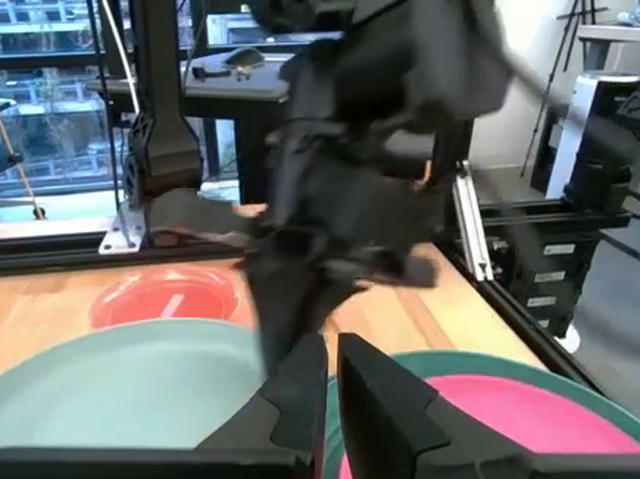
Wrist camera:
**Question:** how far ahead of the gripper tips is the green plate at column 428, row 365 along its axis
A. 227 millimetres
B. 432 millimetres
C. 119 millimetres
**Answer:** A

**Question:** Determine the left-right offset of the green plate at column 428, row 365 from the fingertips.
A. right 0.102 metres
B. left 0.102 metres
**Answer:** A

